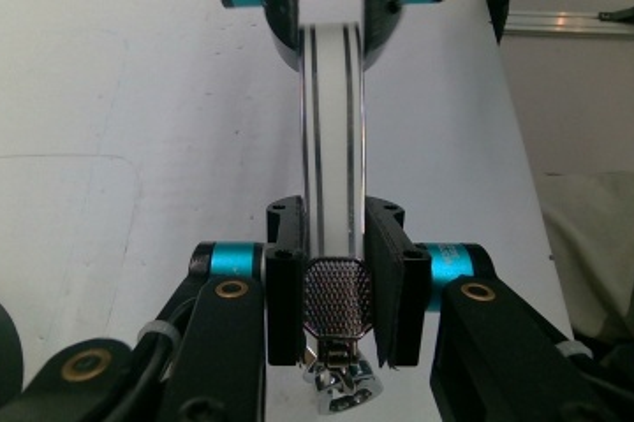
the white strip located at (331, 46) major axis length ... 0.06 m
